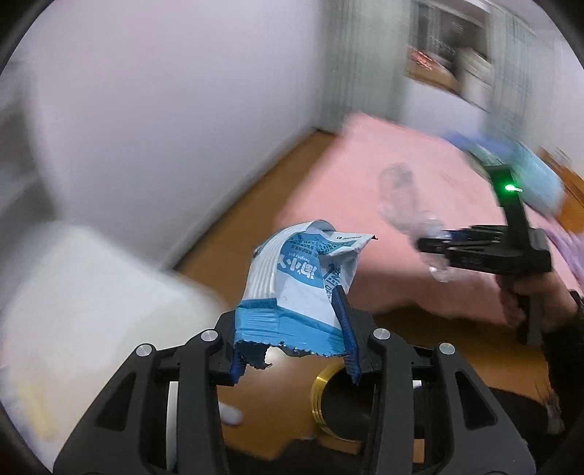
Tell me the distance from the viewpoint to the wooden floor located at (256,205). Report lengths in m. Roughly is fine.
1.41 metres

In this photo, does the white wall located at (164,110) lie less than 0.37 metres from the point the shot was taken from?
No

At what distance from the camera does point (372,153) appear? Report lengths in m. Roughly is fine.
1.09 metres

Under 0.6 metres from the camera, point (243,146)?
No

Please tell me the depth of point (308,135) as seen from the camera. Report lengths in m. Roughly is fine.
2.38 metres

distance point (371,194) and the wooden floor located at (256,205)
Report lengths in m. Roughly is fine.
0.82 metres

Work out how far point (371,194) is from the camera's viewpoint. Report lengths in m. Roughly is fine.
0.78 metres

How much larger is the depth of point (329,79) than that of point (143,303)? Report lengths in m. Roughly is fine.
1.94 metres

